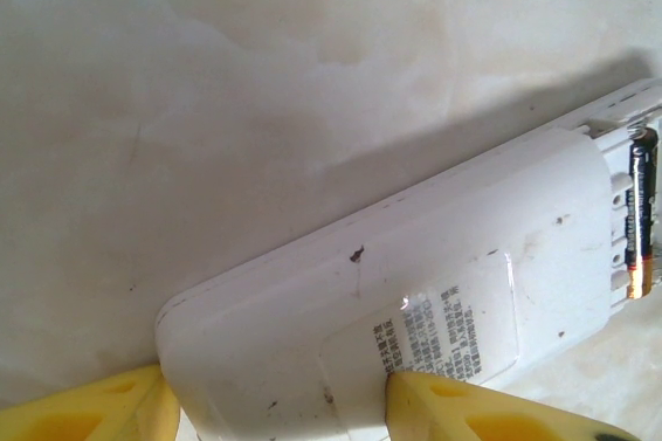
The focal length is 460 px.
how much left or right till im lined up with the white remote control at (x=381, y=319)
Just about 0.7in right.

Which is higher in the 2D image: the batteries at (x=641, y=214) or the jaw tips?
In the 2D image, the batteries at (x=641, y=214) appears higher than the jaw tips.

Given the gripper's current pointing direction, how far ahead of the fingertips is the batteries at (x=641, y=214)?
About 0.9in, forward only.

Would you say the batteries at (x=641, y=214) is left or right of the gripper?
Right, I think.

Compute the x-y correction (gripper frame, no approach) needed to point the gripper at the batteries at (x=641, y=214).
You'd move 3.1in right and 1.1in up.

